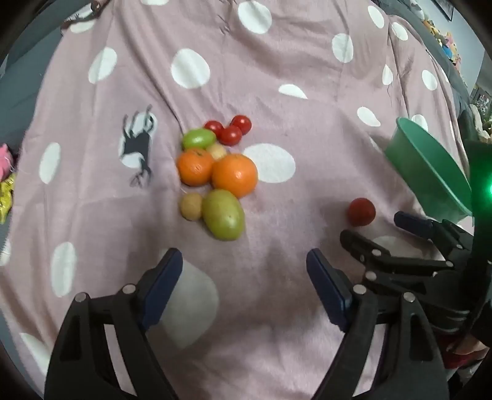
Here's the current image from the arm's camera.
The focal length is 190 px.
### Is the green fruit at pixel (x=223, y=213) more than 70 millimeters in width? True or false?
False

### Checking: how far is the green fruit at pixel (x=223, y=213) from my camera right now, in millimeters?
The depth of the green fruit at pixel (x=223, y=213) is 164 millimeters.

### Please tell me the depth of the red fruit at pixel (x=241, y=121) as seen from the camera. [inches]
The red fruit at pixel (x=241, y=121) appears at a camera distance of 10.1 inches.

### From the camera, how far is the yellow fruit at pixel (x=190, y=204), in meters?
Along the camera's viewing axis, the yellow fruit at pixel (x=190, y=204) is 0.175 meters out.

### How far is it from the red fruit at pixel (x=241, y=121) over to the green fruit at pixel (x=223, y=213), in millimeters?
A straight line from the red fruit at pixel (x=241, y=121) to the green fruit at pixel (x=223, y=213) would be 158 millimeters long.

